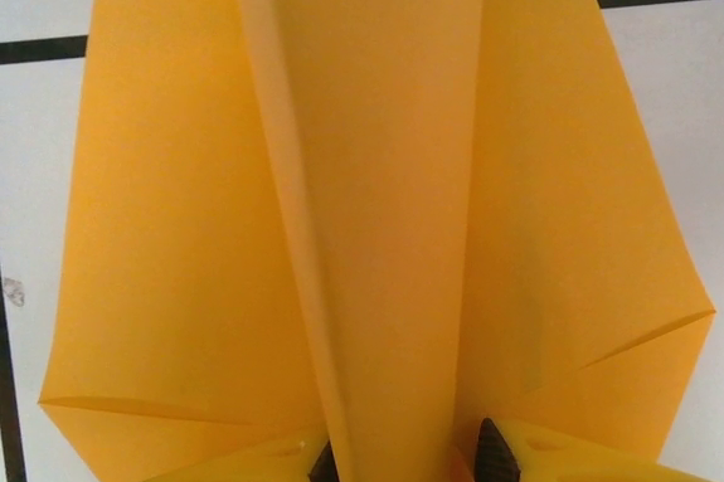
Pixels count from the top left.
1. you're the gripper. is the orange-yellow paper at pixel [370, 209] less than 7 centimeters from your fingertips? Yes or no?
yes
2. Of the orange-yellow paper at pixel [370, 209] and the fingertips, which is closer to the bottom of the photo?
the fingertips
